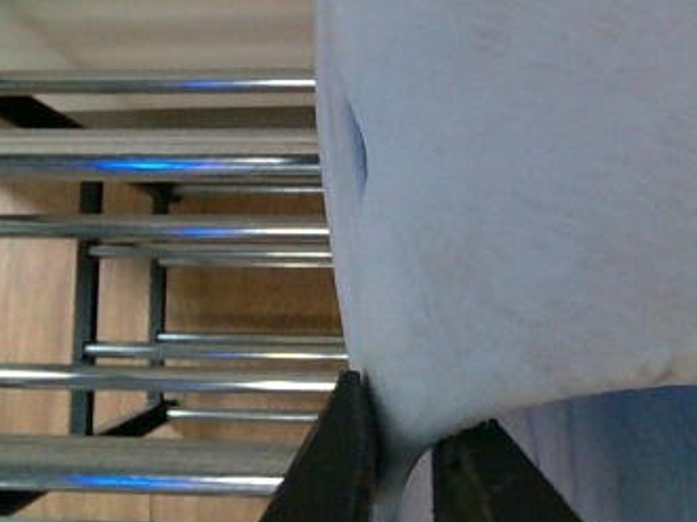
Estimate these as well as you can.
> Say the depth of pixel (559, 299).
8.3 cm.
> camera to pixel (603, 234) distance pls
8.5 cm.
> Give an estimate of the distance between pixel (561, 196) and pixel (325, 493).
3.8 cm.
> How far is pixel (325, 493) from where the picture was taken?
7.6 cm.
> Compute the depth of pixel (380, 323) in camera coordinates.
8.9 cm.
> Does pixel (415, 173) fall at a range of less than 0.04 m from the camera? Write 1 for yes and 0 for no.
0
